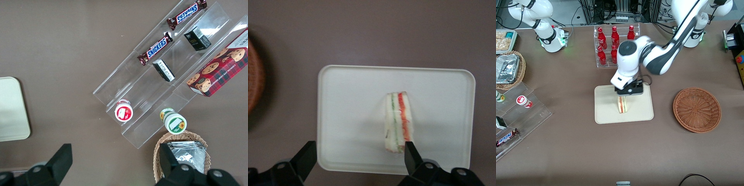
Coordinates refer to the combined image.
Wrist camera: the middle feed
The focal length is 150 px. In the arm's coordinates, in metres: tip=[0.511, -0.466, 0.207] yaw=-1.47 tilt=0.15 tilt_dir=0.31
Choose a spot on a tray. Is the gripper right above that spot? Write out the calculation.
Tray: pixel (349, 116)
Going straight down, the gripper lands at: (370, 114)
Offset right in the picture: about -0.054 m
Offset up in the picture: about -0.006 m
Picture right, in the arm's axes = (cos(yaw), sin(yaw)) = (cos(-1.47), sin(-1.47)) = (0.101, -0.995)
Picture up, in the arm's axes = (-sin(yaw), cos(yaw)) = (0.995, 0.101)
Move = offset right * picture right + offset up * picture up = -0.054 * (0.101, -0.995) + (-0.006) * (0.995, 0.101) = (-0.011, 0.053) m
Target = tip + move = (0.511, -0.466) + (-0.011, 0.053) = (0.500, -0.413) m
Distance to move = sqrt((-0.011)^2 + 0.053^2) = 0.054 m
Lined up (within 0.02 m)? 0.054 >= 0.02, so no
